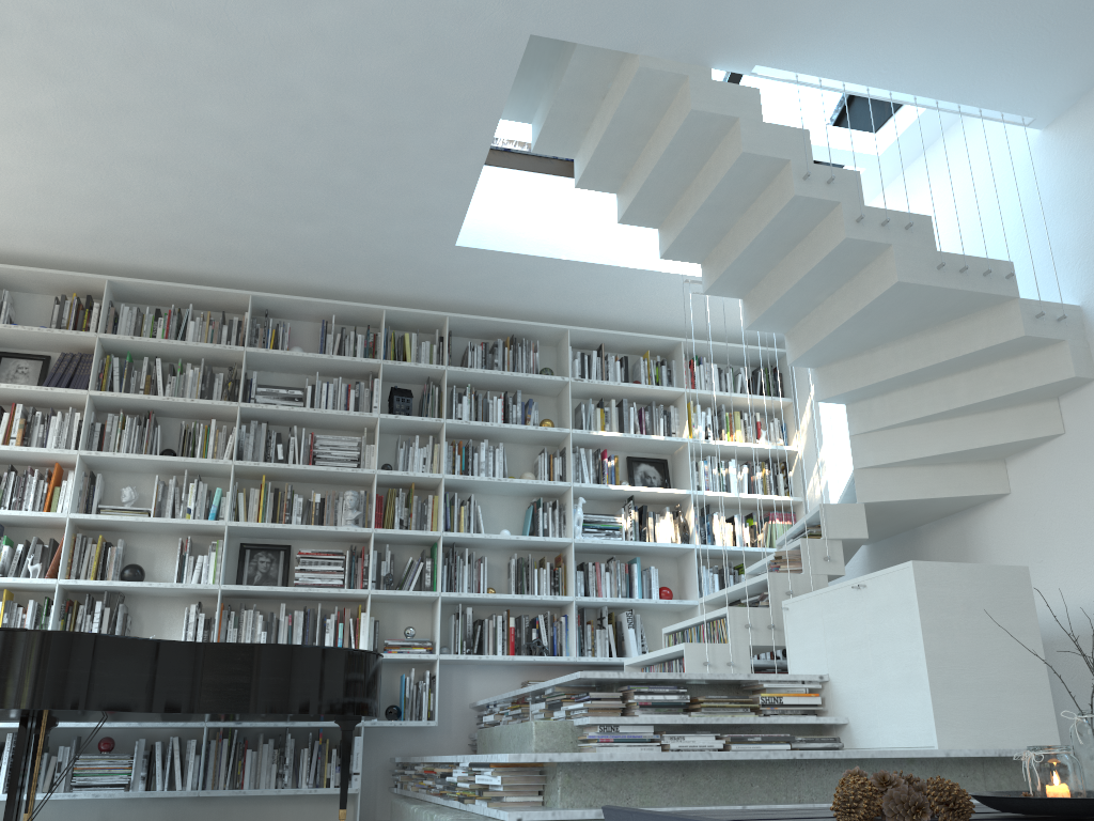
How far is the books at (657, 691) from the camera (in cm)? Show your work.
Edge pixels: (620, 690), (687, 691)
Physical size ≈ 27.8 cm
Apparent size = √((687 - 620)² + (691 - 690)²) = 67 px
Focal length ≈ 950 px
Distance = focal length · physical size / apparent size = 950 · 27.8 / 67 = 394.2 cm
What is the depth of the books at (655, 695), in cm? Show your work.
Edge pixels: (622, 695), (688, 694)
Physical size ≈ 27.4 cm
Apparent size = √((688 - 622)² + (695 - 694)²) = 66 px
Distance = focal length · physical size / apparent size = 950 · 27.4 / 66 = 394.4 cm
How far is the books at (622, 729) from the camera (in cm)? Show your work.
Edge pixels: (583, 728), (653, 729)
Physical size ≈ 27.6 cm
Apparent size = √((653 - 583)² + (729 - 728)²) = 70 px
Distance = focal length · physical size / apparent size = 950 · 27.6 / 70 = 374.6 cm
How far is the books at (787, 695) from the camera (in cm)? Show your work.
Edge pixels: (754, 695), (820, 695)
Physical size ≈ 28.2 cm
Apparent size = 820 - 754 = 66 px
Distance = focal length · physical size / apparent size = 950 · 28.2 / 66 = 405.9 cm
